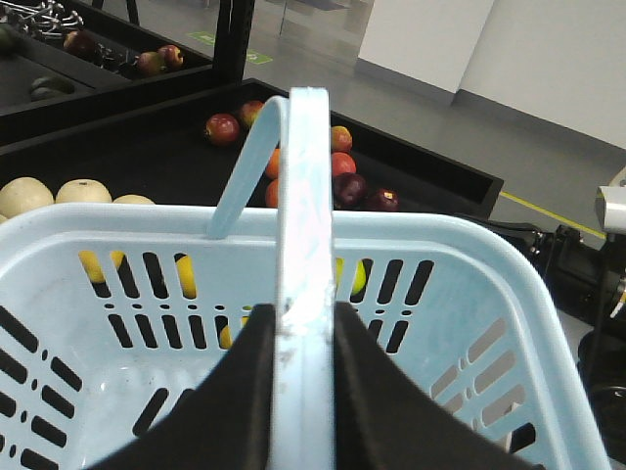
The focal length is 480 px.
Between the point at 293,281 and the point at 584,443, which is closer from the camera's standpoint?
the point at 293,281

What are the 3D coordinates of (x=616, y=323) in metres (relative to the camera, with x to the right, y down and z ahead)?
(0.271, 0.094, 0.420)

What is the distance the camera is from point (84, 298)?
280 millimetres

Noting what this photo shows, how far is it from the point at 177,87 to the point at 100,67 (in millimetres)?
192

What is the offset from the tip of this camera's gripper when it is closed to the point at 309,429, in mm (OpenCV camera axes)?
(1, 12, -25)

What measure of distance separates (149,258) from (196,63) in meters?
1.260

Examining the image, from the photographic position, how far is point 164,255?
10.32 inches

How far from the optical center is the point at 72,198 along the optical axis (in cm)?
73.6

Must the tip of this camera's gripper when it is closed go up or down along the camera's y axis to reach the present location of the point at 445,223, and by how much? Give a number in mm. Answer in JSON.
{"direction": "up", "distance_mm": 25}

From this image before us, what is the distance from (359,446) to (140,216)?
0.198 metres

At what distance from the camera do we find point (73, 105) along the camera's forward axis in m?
0.998

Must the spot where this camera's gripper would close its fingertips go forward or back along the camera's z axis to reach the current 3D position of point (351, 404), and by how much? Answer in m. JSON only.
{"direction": "back", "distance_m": 0.039}

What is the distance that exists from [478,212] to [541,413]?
874 mm

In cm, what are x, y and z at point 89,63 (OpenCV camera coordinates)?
(-53.6, -38.2, 123.5)

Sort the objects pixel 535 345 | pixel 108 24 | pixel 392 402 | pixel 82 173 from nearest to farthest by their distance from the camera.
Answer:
pixel 392 402 < pixel 535 345 < pixel 82 173 < pixel 108 24

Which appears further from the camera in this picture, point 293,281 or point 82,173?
point 82,173

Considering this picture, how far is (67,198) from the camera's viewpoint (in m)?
0.737

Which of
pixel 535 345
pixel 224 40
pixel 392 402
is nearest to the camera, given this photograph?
pixel 392 402

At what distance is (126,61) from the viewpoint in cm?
137.4

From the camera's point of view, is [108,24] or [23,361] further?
[108,24]

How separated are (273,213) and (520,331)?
0.130 metres

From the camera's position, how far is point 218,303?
292 mm

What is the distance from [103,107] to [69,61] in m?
0.291

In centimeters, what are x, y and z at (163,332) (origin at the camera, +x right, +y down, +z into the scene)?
(-9.0, 7.8, 31.9)

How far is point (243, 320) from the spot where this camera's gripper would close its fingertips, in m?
0.197

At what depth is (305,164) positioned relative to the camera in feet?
0.442

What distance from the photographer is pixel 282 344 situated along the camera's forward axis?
0.344ft
